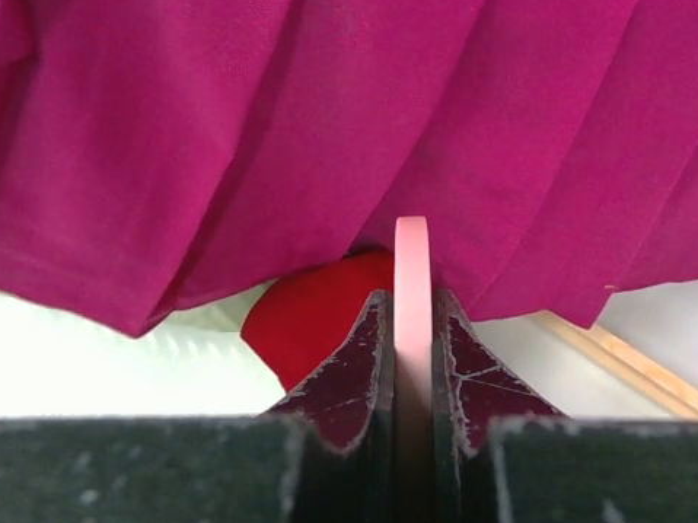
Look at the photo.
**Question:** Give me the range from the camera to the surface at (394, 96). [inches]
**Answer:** 8 inches

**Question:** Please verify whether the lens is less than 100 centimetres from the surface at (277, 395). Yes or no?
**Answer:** yes

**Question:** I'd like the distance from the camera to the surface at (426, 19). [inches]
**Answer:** 7 inches

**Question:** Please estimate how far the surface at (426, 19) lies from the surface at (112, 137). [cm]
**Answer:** 12 centimetres

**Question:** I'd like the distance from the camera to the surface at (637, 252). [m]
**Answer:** 0.32 metres

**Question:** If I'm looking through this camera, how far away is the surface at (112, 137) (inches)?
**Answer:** 9 inches

